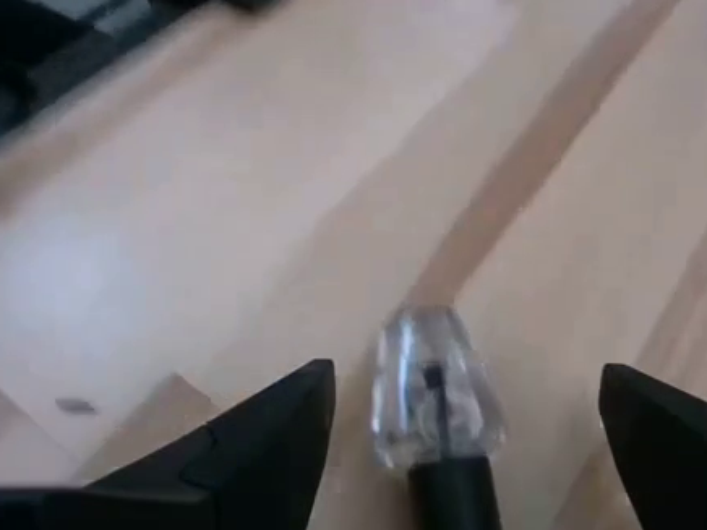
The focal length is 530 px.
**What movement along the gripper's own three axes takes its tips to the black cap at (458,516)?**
0.00 metres left, 0.02 metres down, 0.02 metres back.

